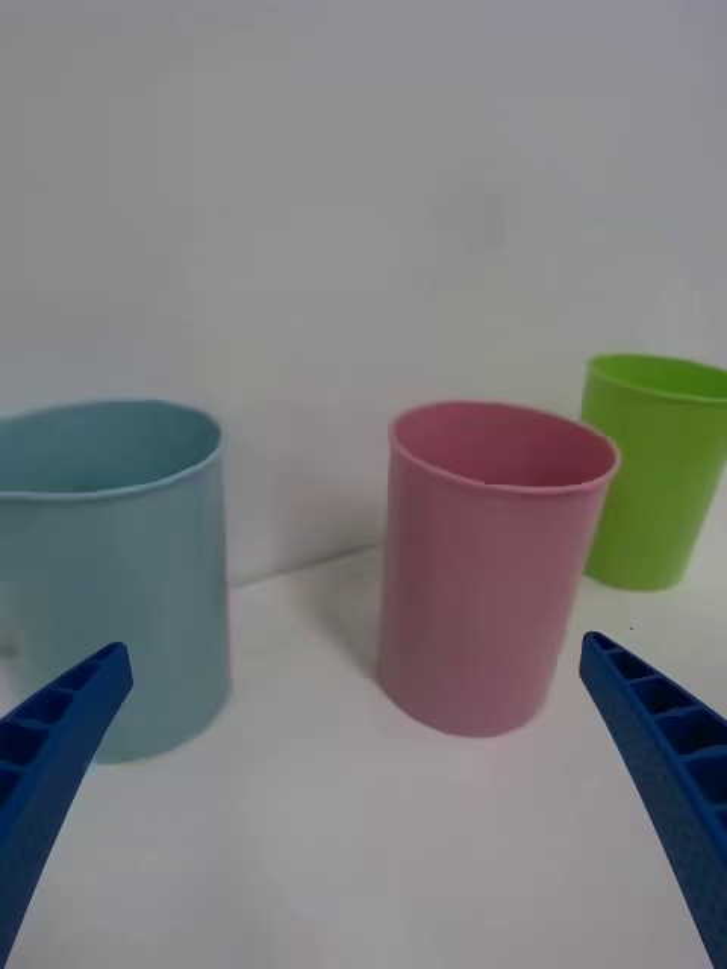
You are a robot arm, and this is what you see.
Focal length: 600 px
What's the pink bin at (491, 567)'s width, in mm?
145
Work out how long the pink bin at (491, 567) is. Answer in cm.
27.0
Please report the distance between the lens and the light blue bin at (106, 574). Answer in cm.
35.4
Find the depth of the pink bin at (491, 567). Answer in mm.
386
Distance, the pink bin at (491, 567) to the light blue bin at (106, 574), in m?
0.238
